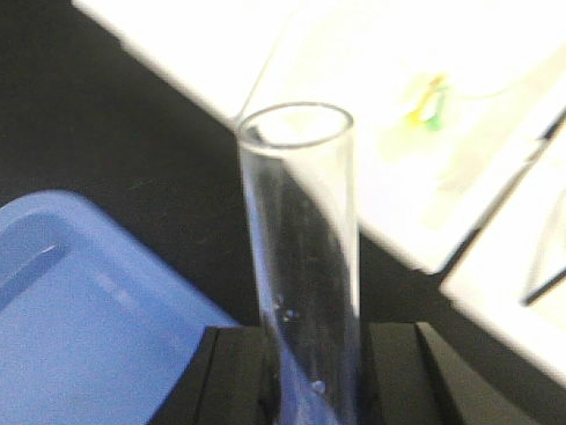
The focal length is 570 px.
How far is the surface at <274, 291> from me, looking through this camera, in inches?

3.9 inches

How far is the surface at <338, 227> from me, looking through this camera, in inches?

3.8 inches

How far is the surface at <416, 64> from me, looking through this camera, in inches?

16.9 inches

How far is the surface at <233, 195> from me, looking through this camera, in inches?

16.1 inches

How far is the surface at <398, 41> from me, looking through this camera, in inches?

16.8 inches

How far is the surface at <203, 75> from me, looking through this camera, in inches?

15.6 inches

